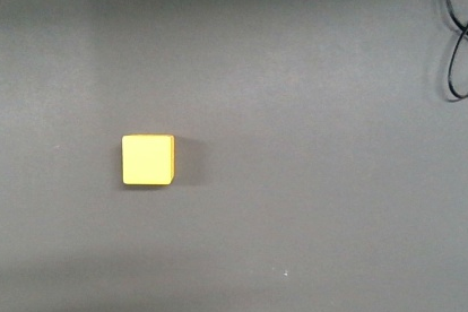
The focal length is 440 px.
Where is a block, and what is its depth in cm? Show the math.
Location: (147, 152)
Endpoints: (122, 159), (173, 159)
Size in pixels = 173 - 122 = 51 px
Real size ~ 5.3 cm
Depth = focal length * real size / size in pixels = 440 * 5.3 / 51 = 45.7 cm
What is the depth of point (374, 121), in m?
0.49
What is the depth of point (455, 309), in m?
0.53
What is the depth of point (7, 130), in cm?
50.5
